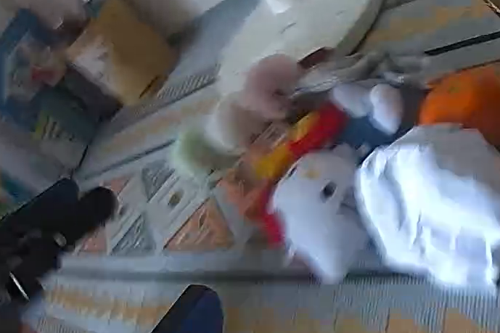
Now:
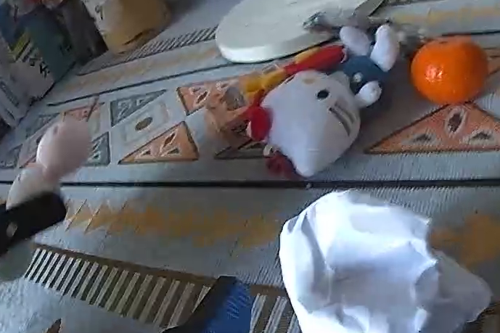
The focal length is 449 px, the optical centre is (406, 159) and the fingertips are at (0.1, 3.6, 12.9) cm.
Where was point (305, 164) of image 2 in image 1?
[331, 268]
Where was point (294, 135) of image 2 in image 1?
[312, 240]
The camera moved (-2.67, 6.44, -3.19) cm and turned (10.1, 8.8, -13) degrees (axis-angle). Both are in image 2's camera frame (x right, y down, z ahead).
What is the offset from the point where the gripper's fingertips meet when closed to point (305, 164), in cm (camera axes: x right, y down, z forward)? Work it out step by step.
Match in image 1: (331, 268)
Lens distortion: small
Corrected for the turn = (331, 268) rotated by (-10.1, -8.8, 13) degrees = (216, 332)
Disparity in y = 332 − 164 = 168 px
Pixels from centre = 332 − 159 = 173 px
Depth = (focal length × move down − pixels from centre × move ahead) / disparity = (449 × 6.44 − 173 × (-3.19)) / 168 = (2891.56 − (-551.87)) / 168 = 3443.43 / 168 = 20.5 cm
Right of the camera = (x − centre x) × depth / focal length = (305 − 406) × 20.5 / 449 = -4.6 cm
Down from the camera = (y − centre y) × depth / focal length = (164 − 159) × 20.5 / 449 = 0.2 cm
From the fingertips = (right, down, depth) − fingertips = (-4.6, 0.2, 20.5) − (0.1, 3.6, 12.9) = (-4.7, -3.4, 7.6) cm
Between the fingers? no
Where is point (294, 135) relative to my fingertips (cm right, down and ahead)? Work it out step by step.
Match in image 1: (312, 240)
Lens distortion: small
Corrected for the turn = (312, 240) rotated by (-10.1, -8.8, 13) degrees = (204, 297)
Disparity in y = 297 − 135 = 162 px
Pixels from centre = 297 − 159 = 138 px
Depth = (focal length × move down − pixels from centre × move ahead) / disparity = (449 × 6.44 − 138 × (-3.19)) / 162 = (2891.56 − (-440.22)) / 162 = 3331.78 / 162 = 20.6 cm
Right of the camera ≈ -5.3 cm
Down from the camera ≈ -1.1 cm
From the fingertips = (right, down, depth) − fingertips = (-5.3, -1.1, 20.6) − (0.1, 3.6, 12.9) = (-5.4, -4.7, 7.7) cm
Between the fingers? no
